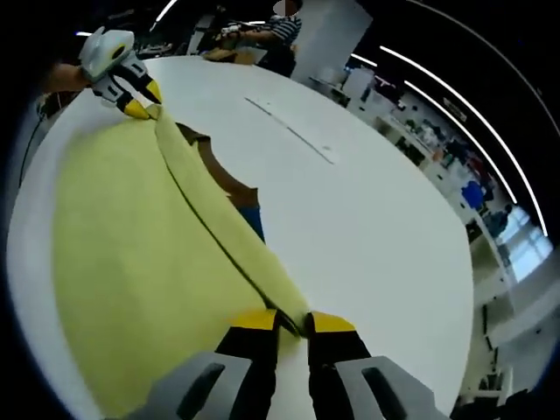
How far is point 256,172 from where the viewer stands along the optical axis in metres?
0.21

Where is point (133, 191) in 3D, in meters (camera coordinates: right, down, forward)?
(-0.142, -0.030, 0.122)

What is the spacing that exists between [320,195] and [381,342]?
0.591 feet

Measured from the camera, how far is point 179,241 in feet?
0.39

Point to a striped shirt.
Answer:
(285, 32)

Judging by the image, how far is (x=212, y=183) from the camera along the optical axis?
15.1cm

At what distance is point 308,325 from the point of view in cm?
9.6

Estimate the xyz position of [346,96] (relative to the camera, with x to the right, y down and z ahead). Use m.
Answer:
(0.722, -1.619, 1.862)

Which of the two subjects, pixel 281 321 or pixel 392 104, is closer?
pixel 281 321

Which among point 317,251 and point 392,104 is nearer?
point 317,251

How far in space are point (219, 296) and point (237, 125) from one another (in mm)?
266

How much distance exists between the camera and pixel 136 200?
11.8 cm

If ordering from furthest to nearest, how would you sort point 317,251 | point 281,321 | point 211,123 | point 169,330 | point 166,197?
point 211,123
point 317,251
point 166,197
point 281,321
point 169,330

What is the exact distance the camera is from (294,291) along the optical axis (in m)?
0.12

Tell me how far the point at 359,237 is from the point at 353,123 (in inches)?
23.05

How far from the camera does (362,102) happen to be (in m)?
1.79

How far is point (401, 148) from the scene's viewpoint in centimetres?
374.7

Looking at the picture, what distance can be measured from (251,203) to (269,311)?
9.7 cm

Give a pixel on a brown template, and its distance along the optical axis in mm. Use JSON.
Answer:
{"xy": [220, 174], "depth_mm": 177}
